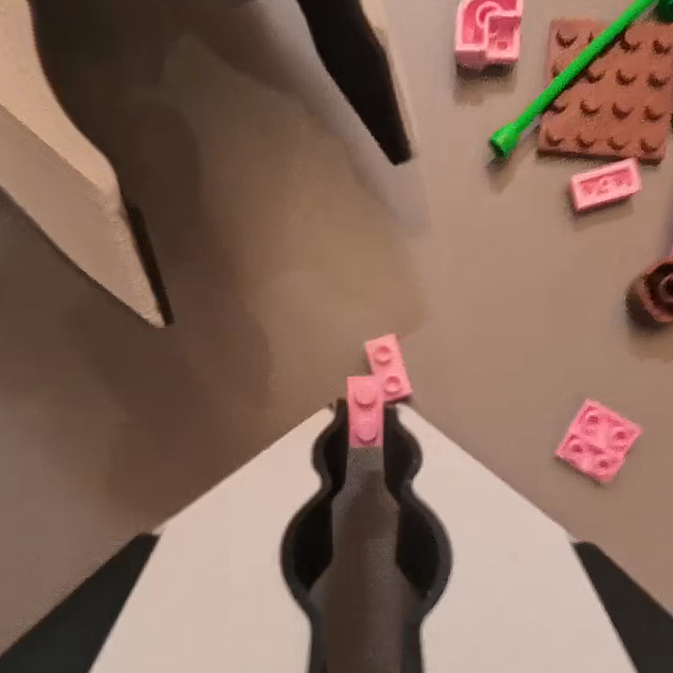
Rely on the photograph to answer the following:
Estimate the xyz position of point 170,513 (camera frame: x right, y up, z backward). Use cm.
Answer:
(-4.6, -5.1, -18.2)

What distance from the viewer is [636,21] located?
0.599ft

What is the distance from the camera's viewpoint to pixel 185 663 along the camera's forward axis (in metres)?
0.07

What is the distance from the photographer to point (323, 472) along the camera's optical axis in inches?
4.29

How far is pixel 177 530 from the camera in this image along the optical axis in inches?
3.67

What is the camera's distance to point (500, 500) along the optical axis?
99 millimetres

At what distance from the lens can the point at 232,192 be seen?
19.2 cm

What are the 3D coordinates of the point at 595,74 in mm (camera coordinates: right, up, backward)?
(65, 62, -180)

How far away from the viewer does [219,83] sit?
0.20 m

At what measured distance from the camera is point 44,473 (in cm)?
18.6

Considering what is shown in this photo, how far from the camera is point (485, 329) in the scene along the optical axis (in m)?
0.18
